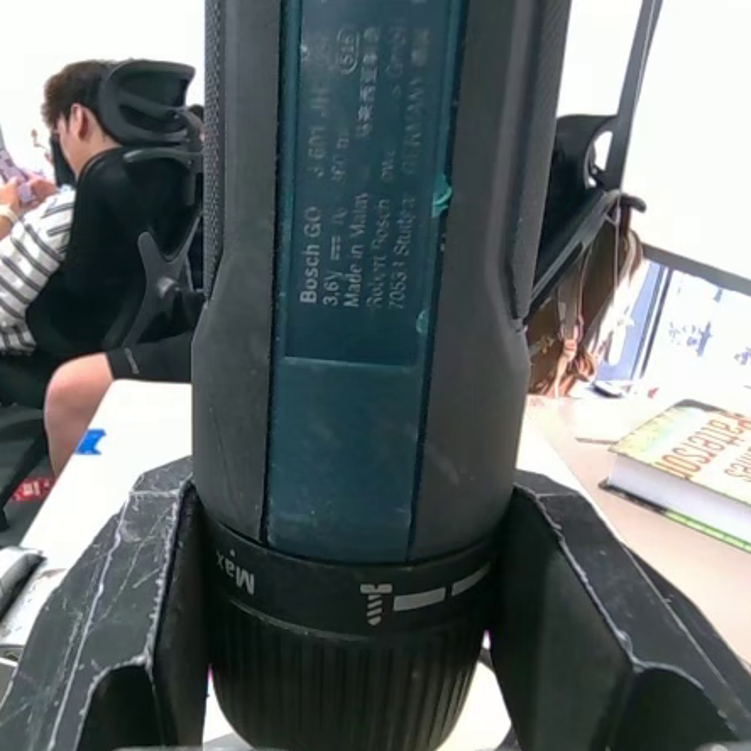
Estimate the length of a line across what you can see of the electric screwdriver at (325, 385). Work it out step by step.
Physical size ≈ 3.4 cm
Opposite edges: (194, 380), (523, 393)
Size in the image = √((523 - 194)² + (393 - 380)²) = 329 px
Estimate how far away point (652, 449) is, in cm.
49.7
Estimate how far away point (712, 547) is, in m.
0.442
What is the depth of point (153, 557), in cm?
6.3
